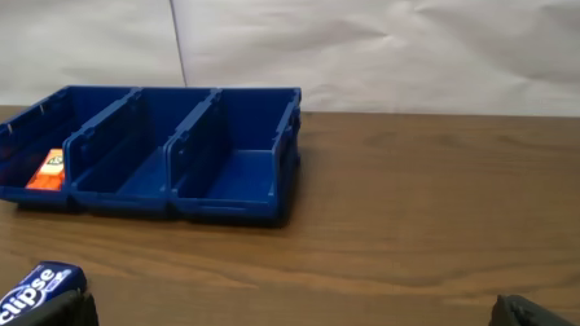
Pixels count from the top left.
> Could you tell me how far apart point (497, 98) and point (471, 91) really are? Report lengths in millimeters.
Just about 36 millimeters.
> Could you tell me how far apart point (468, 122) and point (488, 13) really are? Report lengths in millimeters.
Just about 137 millimeters.
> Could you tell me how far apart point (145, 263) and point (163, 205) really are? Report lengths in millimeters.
Just about 53 millimeters.
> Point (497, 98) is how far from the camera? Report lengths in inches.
It's 21.8 inches away.
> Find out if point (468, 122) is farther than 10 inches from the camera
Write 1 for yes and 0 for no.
1
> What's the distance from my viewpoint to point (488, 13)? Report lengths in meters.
Maybe 0.506 meters.
